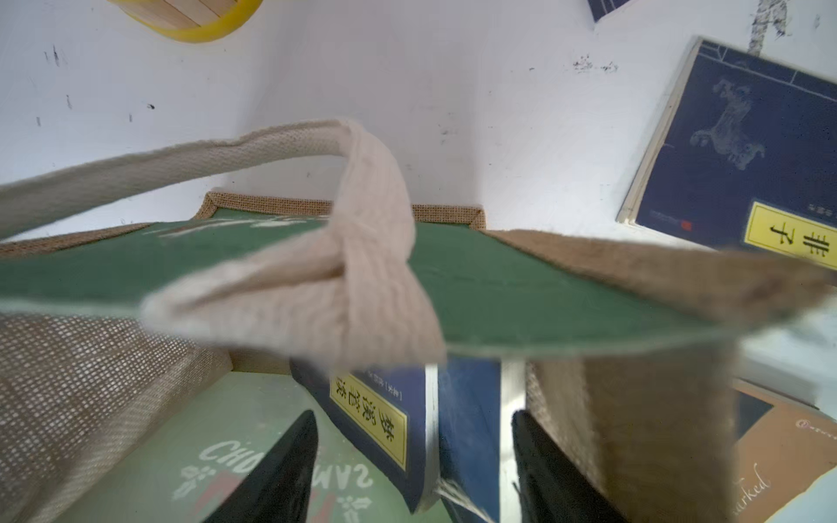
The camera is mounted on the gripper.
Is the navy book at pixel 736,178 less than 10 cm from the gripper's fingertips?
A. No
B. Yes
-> A. No
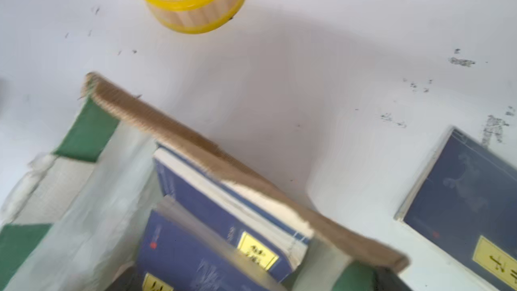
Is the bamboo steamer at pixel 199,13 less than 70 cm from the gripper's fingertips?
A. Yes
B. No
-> A. Yes
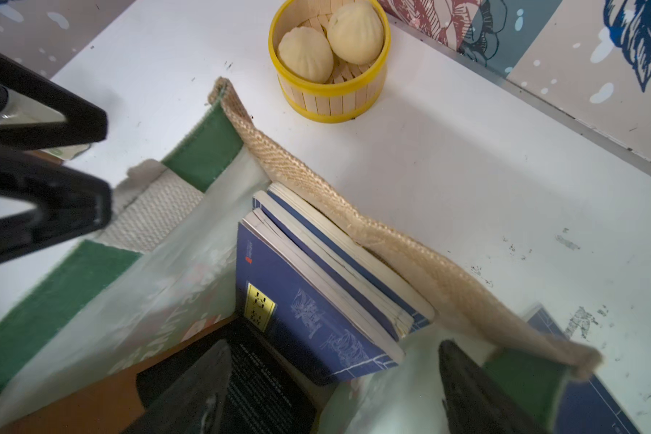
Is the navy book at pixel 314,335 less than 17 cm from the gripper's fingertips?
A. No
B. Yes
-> B. Yes
